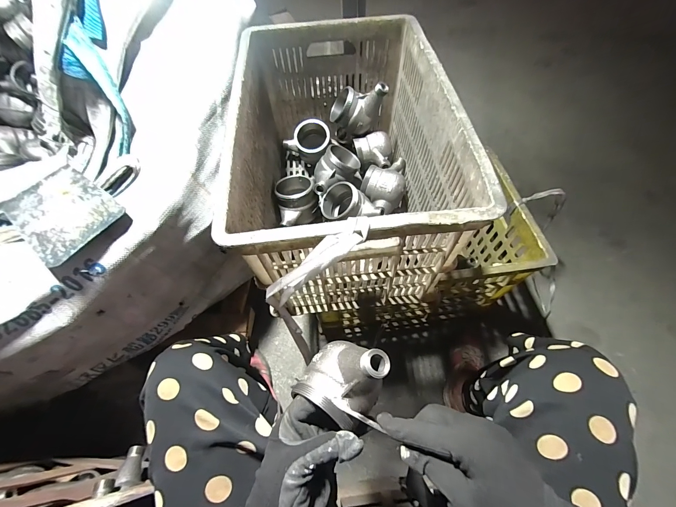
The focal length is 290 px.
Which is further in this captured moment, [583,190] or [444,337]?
[583,190]

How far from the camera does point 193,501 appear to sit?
309 mm

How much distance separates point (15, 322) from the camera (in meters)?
0.397

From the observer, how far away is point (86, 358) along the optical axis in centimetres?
50.7

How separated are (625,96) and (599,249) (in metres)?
0.902

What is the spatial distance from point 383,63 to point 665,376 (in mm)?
1082

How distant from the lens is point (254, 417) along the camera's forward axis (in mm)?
377

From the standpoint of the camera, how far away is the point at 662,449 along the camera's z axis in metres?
0.666

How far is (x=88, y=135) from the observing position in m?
0.556

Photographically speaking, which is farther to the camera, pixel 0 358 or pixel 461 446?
pixel 0 358

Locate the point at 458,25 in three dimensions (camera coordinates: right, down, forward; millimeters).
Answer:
(680, -1289, 1621)

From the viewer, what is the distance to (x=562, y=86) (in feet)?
4.881

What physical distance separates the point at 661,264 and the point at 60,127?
1.619 metres

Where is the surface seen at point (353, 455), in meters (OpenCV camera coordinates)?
(0.014, 0.179, 0.254)

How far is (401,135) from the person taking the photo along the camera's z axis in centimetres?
64.3

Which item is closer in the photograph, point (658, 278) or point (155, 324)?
point (155, 324)

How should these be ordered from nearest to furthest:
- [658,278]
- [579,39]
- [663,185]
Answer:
1. [658,278]
2. [663,185]
3. [579,39]

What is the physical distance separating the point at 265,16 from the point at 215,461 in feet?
7.825

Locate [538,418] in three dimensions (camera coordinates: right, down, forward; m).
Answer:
(0.240, 0.198, 0.344)

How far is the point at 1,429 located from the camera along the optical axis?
0.836 meters

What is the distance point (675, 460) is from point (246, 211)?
1067 millimetres

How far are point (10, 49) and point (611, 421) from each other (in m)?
1.327

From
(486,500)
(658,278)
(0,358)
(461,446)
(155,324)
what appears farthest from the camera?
(658,278)
